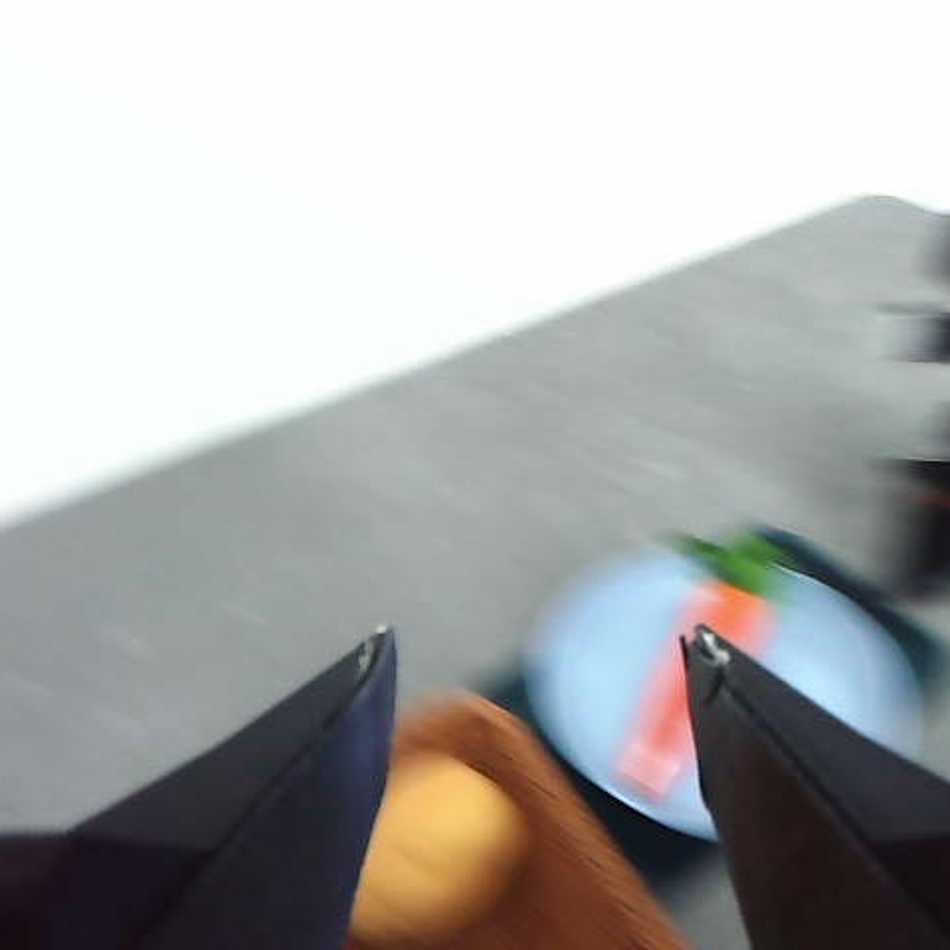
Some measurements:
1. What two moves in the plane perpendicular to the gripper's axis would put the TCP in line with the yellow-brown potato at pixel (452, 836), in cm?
4.2 cm to the left, then 23.1 cm down.
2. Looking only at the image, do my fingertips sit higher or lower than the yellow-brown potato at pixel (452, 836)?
Higher.
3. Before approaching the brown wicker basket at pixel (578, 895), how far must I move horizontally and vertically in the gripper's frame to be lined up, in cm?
1.6 cm to the right, then 25.5 cm down.
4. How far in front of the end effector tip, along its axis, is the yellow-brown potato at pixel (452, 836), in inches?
~8.6 in.
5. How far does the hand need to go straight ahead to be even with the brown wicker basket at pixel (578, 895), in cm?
~20.7 cm.
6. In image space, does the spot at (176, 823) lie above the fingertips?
No.
